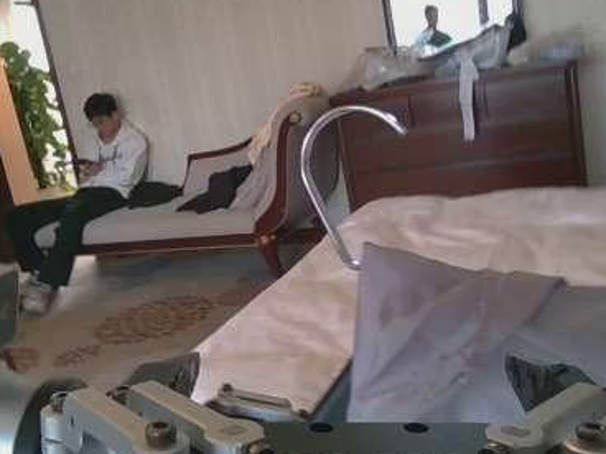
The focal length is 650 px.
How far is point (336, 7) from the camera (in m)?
3.65
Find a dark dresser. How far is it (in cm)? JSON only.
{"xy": [529, 114], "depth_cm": 295.2}
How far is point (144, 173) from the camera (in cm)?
441.5
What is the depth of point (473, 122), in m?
3.02
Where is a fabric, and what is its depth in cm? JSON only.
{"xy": [122, 157], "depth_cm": 438.3}
